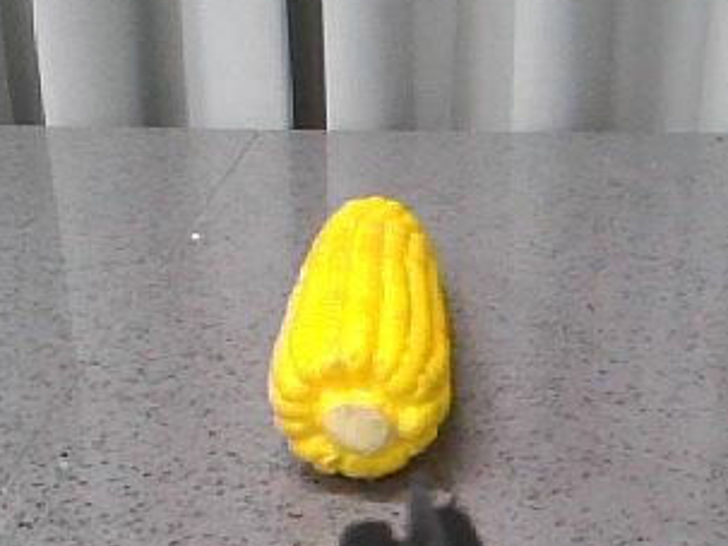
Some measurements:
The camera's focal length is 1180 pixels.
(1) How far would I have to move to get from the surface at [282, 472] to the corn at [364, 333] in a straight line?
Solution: 5.0 centimetres.
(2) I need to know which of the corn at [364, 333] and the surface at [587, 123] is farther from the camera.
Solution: The surface at [587, 123].
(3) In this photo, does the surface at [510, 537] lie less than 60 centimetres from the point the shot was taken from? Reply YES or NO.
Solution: YES.
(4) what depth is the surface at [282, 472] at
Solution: 33.6 centimetres.
